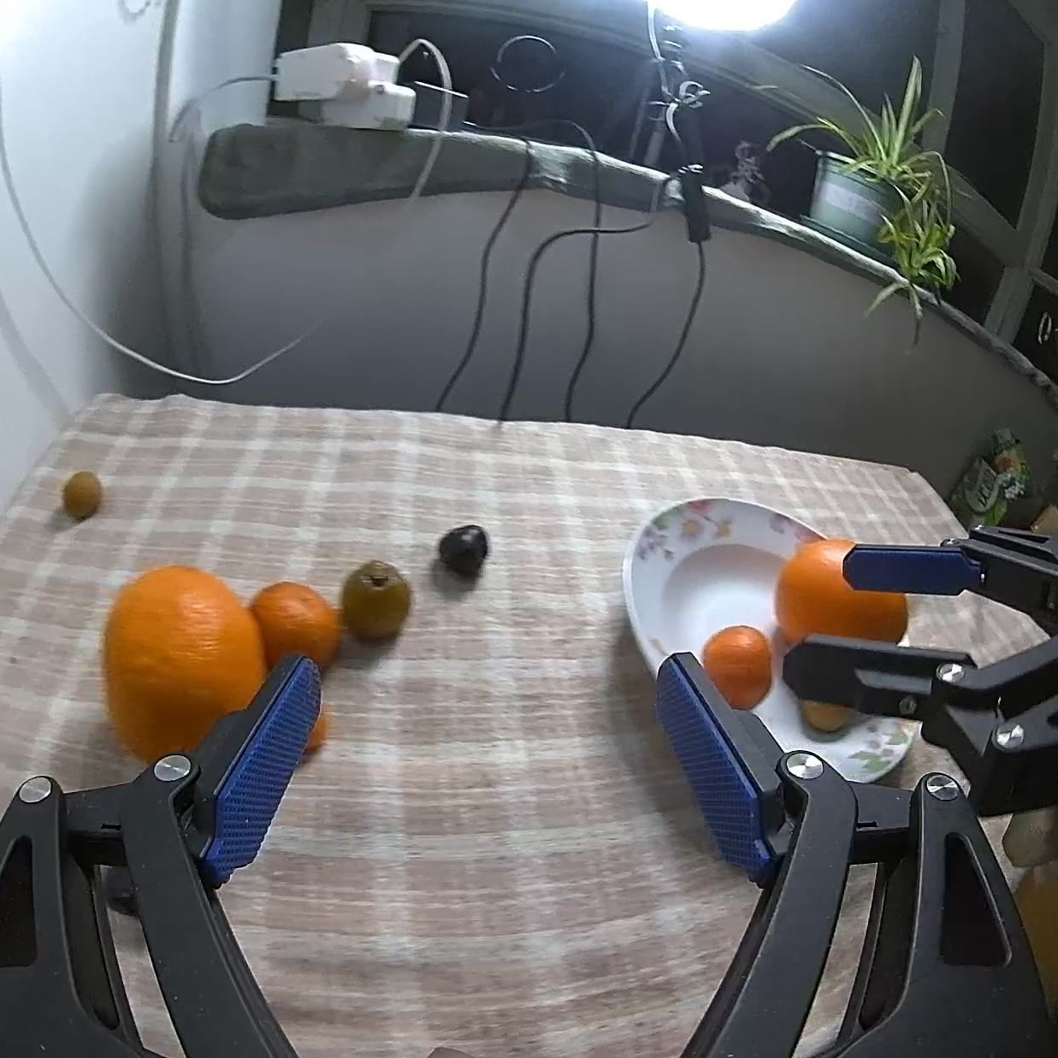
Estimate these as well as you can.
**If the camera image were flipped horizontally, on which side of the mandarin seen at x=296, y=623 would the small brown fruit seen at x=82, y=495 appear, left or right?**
right

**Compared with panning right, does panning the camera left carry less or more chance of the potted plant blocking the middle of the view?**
less

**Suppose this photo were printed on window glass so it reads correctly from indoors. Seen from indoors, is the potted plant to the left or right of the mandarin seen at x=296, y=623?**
right

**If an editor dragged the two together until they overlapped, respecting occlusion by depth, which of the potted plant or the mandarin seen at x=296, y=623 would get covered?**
the potted plant

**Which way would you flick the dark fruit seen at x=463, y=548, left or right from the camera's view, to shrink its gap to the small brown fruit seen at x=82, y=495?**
left

